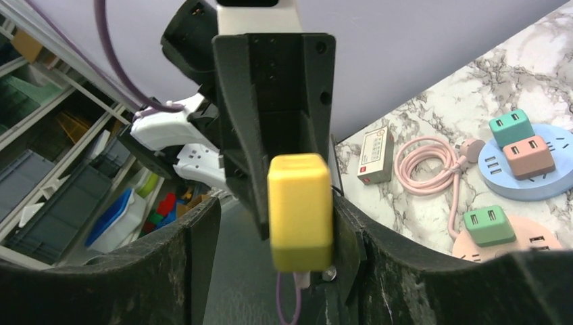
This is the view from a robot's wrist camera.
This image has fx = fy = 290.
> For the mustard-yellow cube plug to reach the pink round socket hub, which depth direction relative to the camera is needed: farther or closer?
farther
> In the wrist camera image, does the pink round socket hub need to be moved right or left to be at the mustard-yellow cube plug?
left
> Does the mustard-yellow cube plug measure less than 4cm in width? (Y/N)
Y
